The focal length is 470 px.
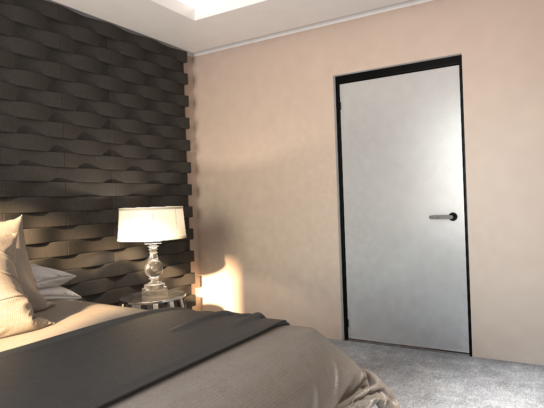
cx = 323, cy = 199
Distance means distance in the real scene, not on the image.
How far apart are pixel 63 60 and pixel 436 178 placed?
2728mm

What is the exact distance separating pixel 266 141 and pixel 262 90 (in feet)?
1.47

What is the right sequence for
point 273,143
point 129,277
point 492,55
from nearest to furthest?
point 492,55, point 129,277, point 273,143

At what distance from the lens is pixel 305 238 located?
384 cm

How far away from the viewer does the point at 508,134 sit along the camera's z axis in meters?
3.09

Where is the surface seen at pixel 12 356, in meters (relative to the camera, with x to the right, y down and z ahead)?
(-1.02, 0.52, 1.54)

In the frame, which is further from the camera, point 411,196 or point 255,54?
point 255,54

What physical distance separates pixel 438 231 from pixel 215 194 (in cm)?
206

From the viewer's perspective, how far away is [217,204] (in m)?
4.28

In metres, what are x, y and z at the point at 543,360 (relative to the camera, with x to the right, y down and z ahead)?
(1.42, 1.04, 3.01)

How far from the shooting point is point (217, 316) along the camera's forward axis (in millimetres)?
2051

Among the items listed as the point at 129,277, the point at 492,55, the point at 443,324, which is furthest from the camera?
the point at 129,277

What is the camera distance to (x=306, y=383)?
166cm

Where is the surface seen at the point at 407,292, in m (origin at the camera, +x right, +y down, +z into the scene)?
(0.63, 0.70, 3.49)

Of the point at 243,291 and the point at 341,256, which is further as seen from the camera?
the point at 243,291

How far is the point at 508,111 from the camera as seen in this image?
3.08 metres

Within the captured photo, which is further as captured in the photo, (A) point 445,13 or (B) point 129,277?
(B) point 129,277

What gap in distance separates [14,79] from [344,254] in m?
2.53

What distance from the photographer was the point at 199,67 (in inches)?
172

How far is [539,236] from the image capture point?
3.01 m

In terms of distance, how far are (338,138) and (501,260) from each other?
152 centimetres

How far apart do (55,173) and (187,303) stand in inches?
63.4

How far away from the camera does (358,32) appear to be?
358 centimetres
